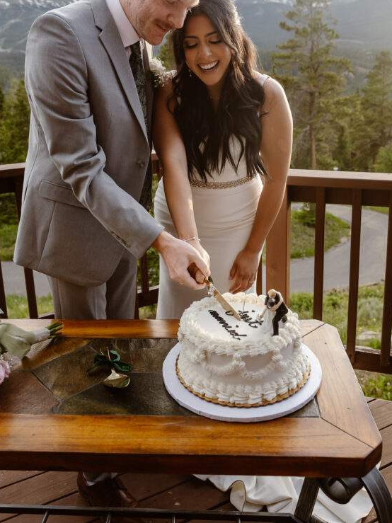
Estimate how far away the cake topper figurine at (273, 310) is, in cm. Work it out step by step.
Edges: (279, 291), (264, 326)
Real size ≈ 9.2 cm
Size in the image = √((279 − 264)² + (326 − 291)²) = 38 px
Focal length ≈ 480 px
Depth = focal length × real size ÷ size in the image = 480 × 9.2 ÷ 38 = 116.2 cm
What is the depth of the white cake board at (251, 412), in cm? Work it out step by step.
Edges: (163, 382), (320, 384)
Real size ≈ 39.0 cm
Size in the image = √((320 − 163)² + (384 − 382)²) = 157 px
Depth = focal length × real size ÷ size in the image = 480 × 39.0 ÷ 157 = 119.2 cm
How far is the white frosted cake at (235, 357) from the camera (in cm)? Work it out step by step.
Edges: (176, 363), (308, 363)
Real size ≈ 32.8 cm
Size in the image = 308 − 176 = 132 px
Depth = focal length × real size ÷ size in the image = 480 × 32.8 ÷ 132 = 119.3 cm
